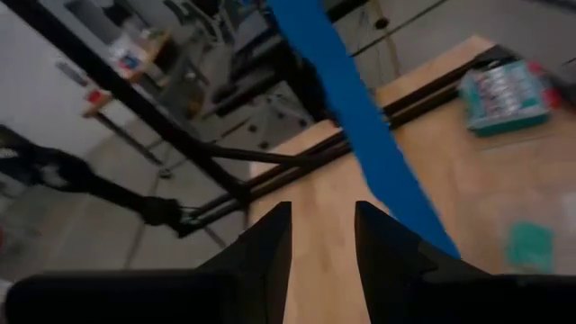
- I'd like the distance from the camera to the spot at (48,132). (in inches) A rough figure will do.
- approximately 178 in
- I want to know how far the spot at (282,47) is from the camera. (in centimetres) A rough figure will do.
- approximately 97 cm
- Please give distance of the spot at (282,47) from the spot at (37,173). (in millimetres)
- approximately 746 mm
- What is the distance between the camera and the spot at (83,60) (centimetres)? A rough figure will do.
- approximately 54 cm
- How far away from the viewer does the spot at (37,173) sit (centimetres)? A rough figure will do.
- approximately 52 cm
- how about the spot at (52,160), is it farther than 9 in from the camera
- yes
